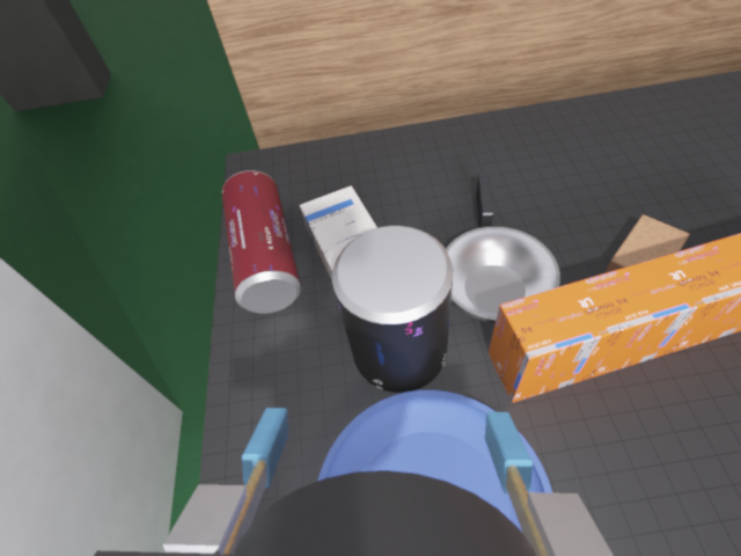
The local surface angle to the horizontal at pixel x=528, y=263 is 45°.
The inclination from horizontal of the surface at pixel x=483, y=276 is 0°.
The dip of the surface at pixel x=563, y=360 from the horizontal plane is 90°.
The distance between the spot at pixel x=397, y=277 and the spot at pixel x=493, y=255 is 0.159 meters.
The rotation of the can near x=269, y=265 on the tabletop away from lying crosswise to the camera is 74°.
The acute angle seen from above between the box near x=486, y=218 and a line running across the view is 86°.
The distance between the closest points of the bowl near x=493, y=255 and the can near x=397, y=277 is 0.014 meters.
